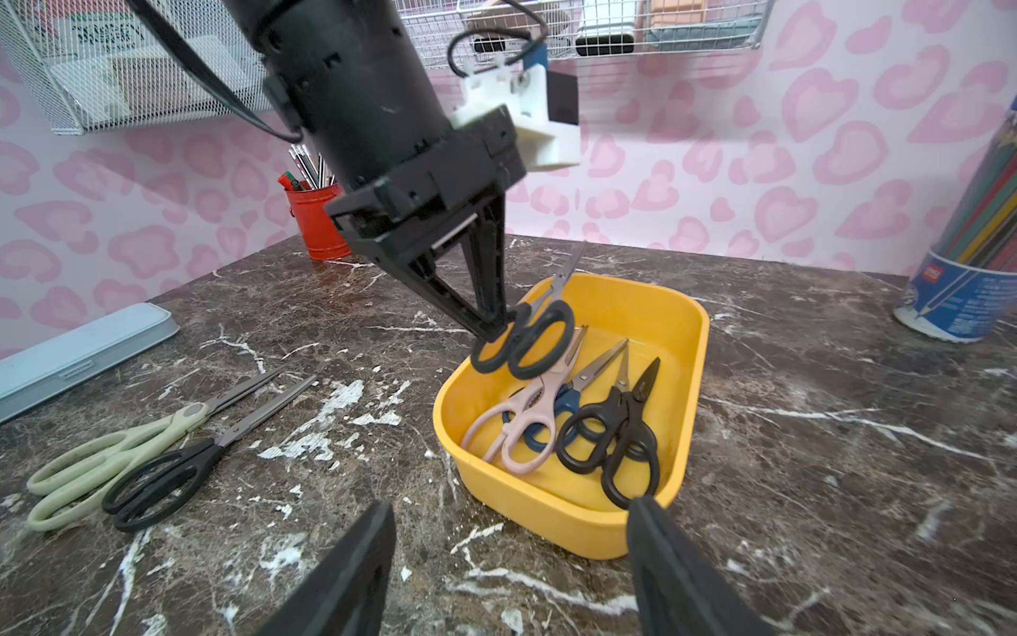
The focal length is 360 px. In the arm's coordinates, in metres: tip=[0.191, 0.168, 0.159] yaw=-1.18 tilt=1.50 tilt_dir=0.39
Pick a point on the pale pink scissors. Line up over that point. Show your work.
Pale pink scissors: at (531, 405)
Where the gripper would land: below the picture
Offset right in the picture ≈ 0.011 m
Offset up in the picture ≈ 0.174 m
Picture right, in the arm's axes = (cos(yaw), sin(yaw)) = (cos(-1.18), sin(-1.18)) = (0.381, -0.925)
Picture up, in the arm's axes = (-sin(yaw), cos(yaw)) = (0.925, 0.381)
Move = offset right × picture right + offset up × picture up = 0.011 × (0.381, -0.925) + 0.174 × (0.925, 0.381) = (0.165, 0.056) m
Target = tip + move = (0.191, 0.168) + (0.165, 0.056) = (0.356, 0.224) m
Length of the move = √(0.165² + 0.056²) = 0.174 m
Lined up before moving (within 0.02 m)? 0.174 ≥ 0.02, so no
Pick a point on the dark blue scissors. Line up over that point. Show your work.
Dark blue scissors: at (567, 400)
Where the gripper would land: below the picture
Offset right in the picture ≈ 0.043 m
Offset up in the picture ≈ 0.181 m
Picture right, in the arm's axes = (cos(yaw), sin(yaw)) = (cos(-1.18), sin(-1.18)) = (0.381, -0.925)
Picture up, in the arm's axes = (-sin(yaw), cos(yaw)) = (0.925, 0.381)
Move = offset right × picture right + offset up × picture up = 0.043 × (0.381, -0.925) + 0.181 × (0.925, 0.381) = (0.184, 0.029) m
Target = tip + move = (0.191, 0.168) + (0.184, 0.029) = (0.375, 0.197) m
Length of the move = √(0.184² + 0.029²) = 0.186 m
Lined up before moving (within 0.02 m)? 0.186 ≥ 0.02, so no
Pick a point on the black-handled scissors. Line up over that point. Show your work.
Black-handled scissors: at (181, 469)
Where the gripper would land: below the picture
Offset right in the picture ≈ -0.277 m
Offset up in the picture ≈ 0.134 m
Picture right, in the arm's axes = (cos(yaw), sin(yaw)) = (cos(-1.18), sin(-1.18)) = (0.381, -0.925)
Picture up, in the arm's axes = (-sin(yaw), cos(yaw)) = (0.925, 0.381)
Move = offset right × picture right + offset up × picture up = -0.277 × (0.381, -0.925) + 0.134 × (0.925, 0.381) = (0.018, 0.307) m
Target = tip + move = (0.191, 0.168) + (0.018, 0.307) = (0.209, 0.475) m
Length of the move = √(0.018² + 0.307²) = 0.308 m
Lined up before moving (within 0.02 m)? 0.308 ≥ 0.02, so no
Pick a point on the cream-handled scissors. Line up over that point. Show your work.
Cream-handled scissors: at (82, 473)
Where the gripper would land: below the picture
Offset right in the picture ≈ -0.368 m
Offset up in the picture ≈ 0.136 m
Picture right, in the arm's axes = (cos(yaw), sin(yaw)) = (cos(-1.18), sin(-1.18)) = (0.381, -0.925)
Picture up, in the arm's axes = (-sin(yaw), cos(yaw)) = (0.925, 0.381)
Move = offset right × picture right + offset up × picture up = -0.368 × (0.381, -0.925) + 0.136 × (0.925, 0.381) = (-0.014, 0.392) m
Target = tip + move = (0.191, 0.168) + (-0.014, 0.392) = (0.177, 0.560) m
Length of the move = √((-0.014)² + 0.392²) = 0.392 m
Lined up before moving (within 0.02 m)? 0.392 ≥ 0.02, so no
